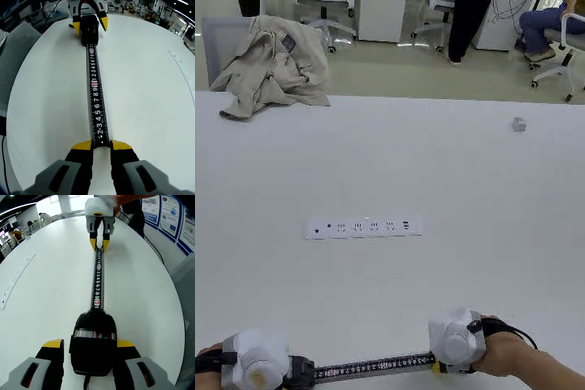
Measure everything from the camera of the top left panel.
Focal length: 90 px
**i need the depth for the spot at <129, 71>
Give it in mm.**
173 millimetres.

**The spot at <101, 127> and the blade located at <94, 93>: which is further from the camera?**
The blade located at <94, 93>.

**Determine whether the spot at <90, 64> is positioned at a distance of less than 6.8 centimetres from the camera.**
No.

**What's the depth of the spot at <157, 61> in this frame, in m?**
0.191 metres.

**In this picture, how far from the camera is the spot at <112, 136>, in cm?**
12.7 centimetres.

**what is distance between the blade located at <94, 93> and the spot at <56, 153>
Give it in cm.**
12.8 centimetres.

